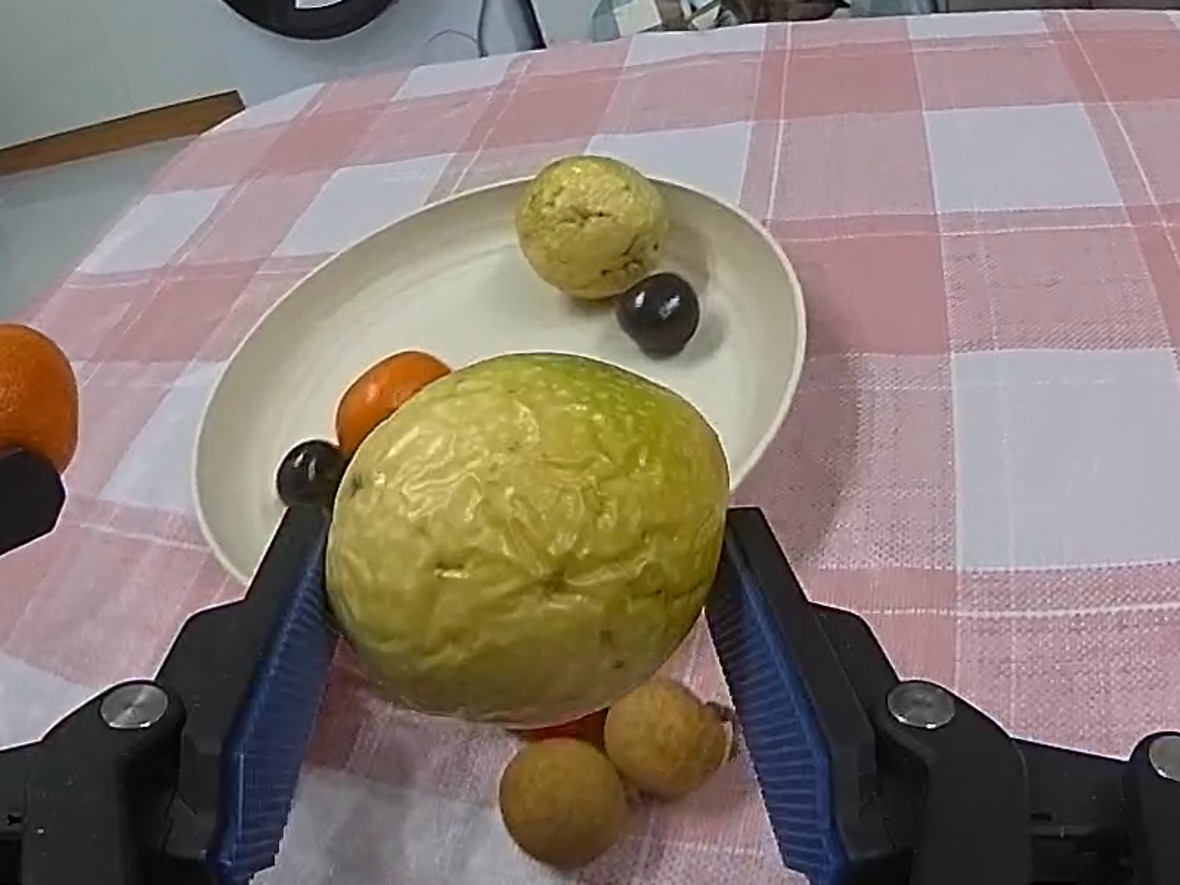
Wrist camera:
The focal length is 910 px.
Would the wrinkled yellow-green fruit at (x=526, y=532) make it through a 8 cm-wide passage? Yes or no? Yes
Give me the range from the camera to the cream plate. 38 cm
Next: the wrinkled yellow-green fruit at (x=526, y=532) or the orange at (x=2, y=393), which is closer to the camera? The wrinkled yellow-green fruit
